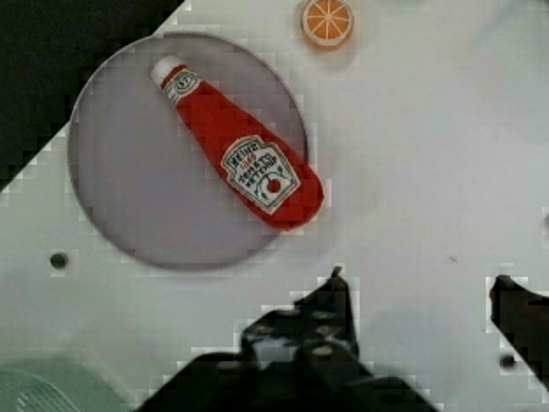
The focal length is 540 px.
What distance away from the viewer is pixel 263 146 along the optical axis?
502 millimetres

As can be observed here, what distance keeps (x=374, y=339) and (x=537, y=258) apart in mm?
191

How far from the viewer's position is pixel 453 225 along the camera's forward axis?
550mm

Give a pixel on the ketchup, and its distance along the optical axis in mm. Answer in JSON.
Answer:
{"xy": [241, 146], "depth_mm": 503}

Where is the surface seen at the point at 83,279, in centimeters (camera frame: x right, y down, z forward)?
(-19.1, 7.4, 56.5)

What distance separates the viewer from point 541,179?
0.55 metres

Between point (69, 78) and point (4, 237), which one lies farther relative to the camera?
point (69, 78)

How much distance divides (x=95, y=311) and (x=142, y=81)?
23.6 cm

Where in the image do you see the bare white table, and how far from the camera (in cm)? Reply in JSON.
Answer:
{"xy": [430, 155], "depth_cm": 54.6}

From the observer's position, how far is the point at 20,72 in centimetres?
135.1

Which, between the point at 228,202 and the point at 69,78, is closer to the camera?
the point at 228,202

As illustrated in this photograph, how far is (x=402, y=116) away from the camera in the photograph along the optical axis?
543 mm

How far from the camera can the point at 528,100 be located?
54.1 cm

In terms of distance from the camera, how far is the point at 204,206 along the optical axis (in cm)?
54.1

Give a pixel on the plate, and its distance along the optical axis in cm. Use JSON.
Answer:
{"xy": [123, 198], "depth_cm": 53.8}

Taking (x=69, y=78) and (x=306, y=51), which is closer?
(x=306, y=51)

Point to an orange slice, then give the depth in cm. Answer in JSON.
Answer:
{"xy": [327, 20], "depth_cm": 53.0}

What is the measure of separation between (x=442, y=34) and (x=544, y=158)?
0.17 meters

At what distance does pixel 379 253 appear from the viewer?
0.55 m

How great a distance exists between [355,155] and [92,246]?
0.28m

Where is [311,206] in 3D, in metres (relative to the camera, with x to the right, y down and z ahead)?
(0.034, 0.000, 0.502)
